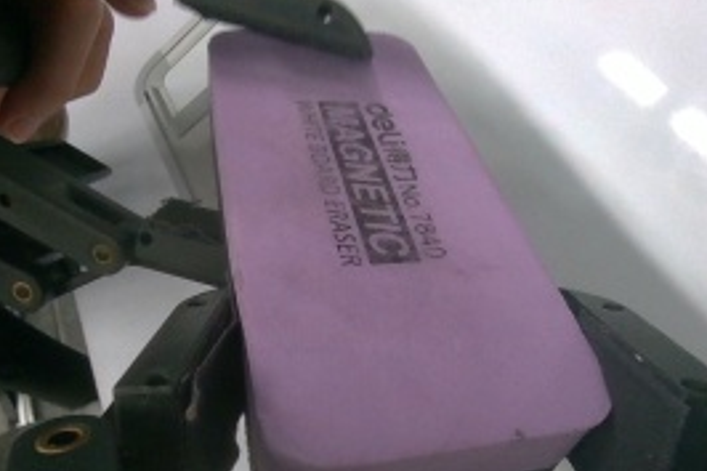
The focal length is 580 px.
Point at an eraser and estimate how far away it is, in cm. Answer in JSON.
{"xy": [389, 272], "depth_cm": 8.8}
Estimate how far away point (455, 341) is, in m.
0.082
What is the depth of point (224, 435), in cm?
7.9
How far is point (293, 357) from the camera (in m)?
0.078
